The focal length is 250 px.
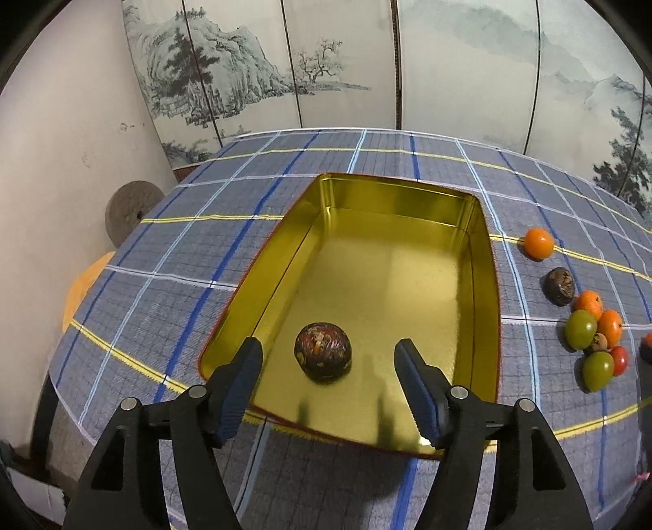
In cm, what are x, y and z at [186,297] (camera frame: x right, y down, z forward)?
(-14.5, 2.2, 23.1)

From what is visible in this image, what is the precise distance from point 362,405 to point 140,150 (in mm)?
1754

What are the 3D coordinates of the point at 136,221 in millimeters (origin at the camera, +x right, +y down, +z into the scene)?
(-1131, -326, 1148)

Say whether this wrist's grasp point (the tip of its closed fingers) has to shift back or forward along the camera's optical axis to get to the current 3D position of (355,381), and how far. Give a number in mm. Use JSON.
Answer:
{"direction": "forward", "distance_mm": 35}

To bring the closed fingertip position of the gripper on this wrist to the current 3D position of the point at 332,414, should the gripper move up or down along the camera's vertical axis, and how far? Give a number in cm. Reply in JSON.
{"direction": "down", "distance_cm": 5.9}

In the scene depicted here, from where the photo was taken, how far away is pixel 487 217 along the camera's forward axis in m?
0.264

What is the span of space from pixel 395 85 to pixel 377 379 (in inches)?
34.06

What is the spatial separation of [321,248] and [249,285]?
0.096m

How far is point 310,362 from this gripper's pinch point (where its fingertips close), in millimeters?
37

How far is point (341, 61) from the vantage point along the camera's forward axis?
664 millimetres

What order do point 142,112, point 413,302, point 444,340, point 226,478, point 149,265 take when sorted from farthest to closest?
point 142,112 > point 149,265 > point 413,302 > point 444,340 > point 226,478

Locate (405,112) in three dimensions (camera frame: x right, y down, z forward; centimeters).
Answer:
(26.9, -55.5, 69.1)

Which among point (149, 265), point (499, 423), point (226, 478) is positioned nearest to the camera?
point (499, 423)

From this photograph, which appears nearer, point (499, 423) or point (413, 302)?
point (499, 423)

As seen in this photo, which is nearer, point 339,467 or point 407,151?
point 339,467

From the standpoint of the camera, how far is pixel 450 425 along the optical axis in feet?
0.199

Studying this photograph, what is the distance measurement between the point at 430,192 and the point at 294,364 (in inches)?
8.28

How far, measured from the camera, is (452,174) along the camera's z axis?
0.336m

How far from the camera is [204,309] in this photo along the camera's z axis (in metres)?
0.219

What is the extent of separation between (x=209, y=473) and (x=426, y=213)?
281 millimetres

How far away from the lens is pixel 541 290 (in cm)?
18.9

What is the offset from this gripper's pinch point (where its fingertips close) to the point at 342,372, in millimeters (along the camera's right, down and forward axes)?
(12, 35, 40)

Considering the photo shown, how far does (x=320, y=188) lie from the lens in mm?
264

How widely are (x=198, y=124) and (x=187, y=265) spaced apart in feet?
4.213

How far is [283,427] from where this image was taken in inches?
5.86

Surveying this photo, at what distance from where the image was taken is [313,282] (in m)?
0.225

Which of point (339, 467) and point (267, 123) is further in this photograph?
point (267, 123)
